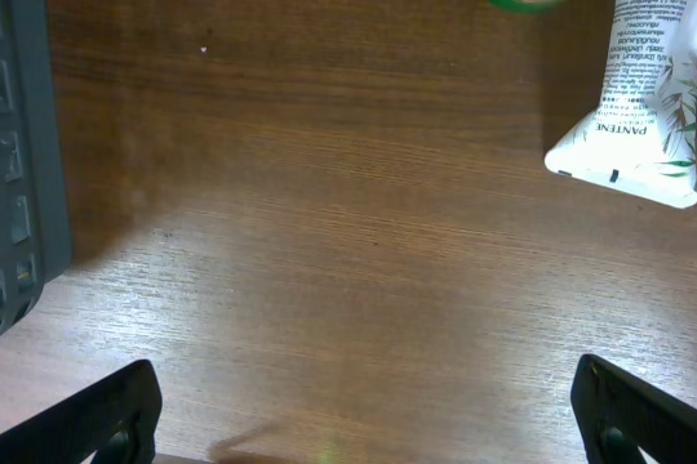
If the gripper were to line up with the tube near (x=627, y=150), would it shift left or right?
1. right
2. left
1.
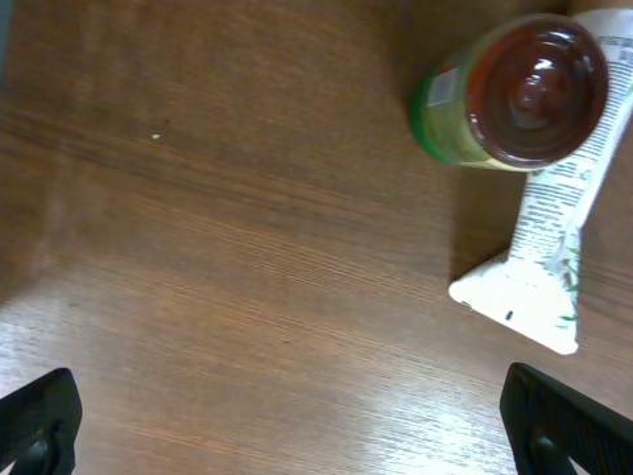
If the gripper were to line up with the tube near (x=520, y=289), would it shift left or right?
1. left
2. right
2.
